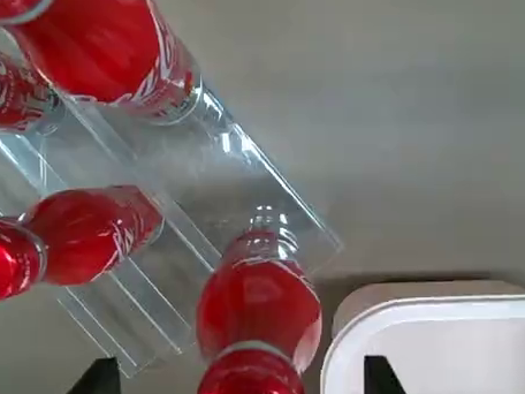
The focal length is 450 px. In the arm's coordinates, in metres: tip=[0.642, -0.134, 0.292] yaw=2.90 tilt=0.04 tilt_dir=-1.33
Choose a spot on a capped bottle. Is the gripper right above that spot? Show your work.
Capped bottle: pixel (258, 389)
Spot straight below the gripper: (245, 362)
Error right in the picture ≈ 0.007 m
Error up in the picture ≈ 0.014 m, after correcting for the viewing angle (in raw pixels, the point is below the landing spot)
Picture right, in the arm's axes = (cos(yaw), sin(yaw)) = (cos(2.90), sin(2.90)) = (-0.971, 0.239)
Picture up, in the arm's axes = (-sin(yaw), cos(yaw)) = (-0.239, -0.971)
Move = error right × picture right + error up × picture up = 0.007 × (-0.971, 0.239) + 0.014 × (-0.239, -0.971) = (-0.010, -0.012) m
Goal = tip + move = (0.642, -0.134) + (-0.010, -0.012) = (0.632, -0.146) m
Length of the move = √((-0.010)² + (-0.012)²) = 0.016 m
Lined up (within 0.02 m)? 0.016 < 0.02, so yes
